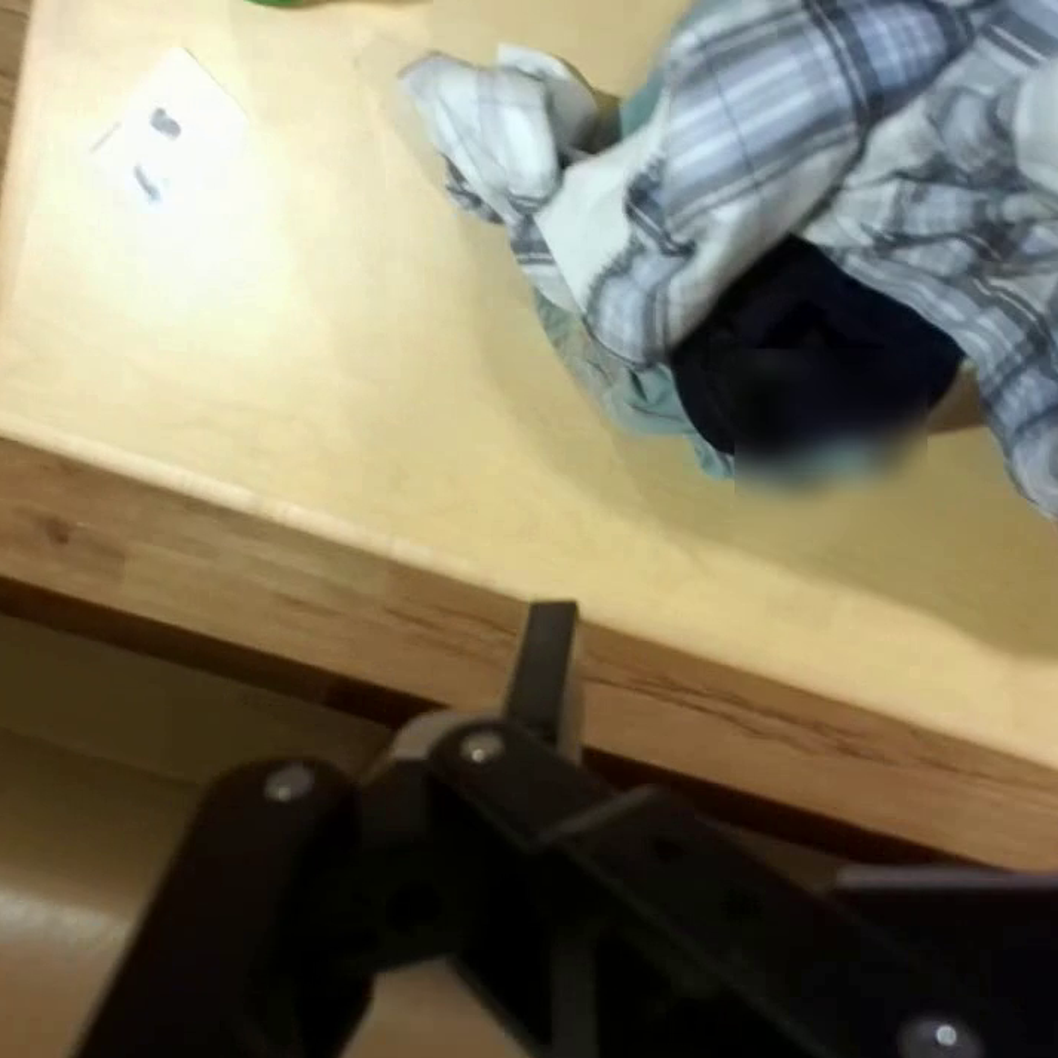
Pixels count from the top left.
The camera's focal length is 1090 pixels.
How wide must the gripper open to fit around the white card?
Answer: about 8.8 centimeters
